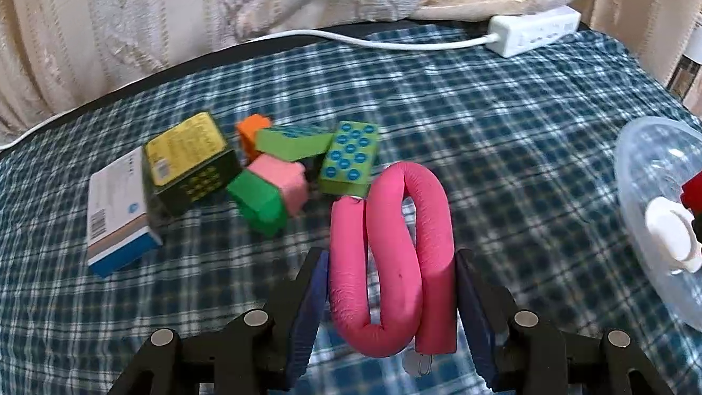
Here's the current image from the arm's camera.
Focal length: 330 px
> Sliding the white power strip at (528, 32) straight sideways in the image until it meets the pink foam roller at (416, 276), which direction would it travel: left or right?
Left
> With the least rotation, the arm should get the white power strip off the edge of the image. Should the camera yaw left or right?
Left
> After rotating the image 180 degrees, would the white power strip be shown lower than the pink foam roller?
Yes
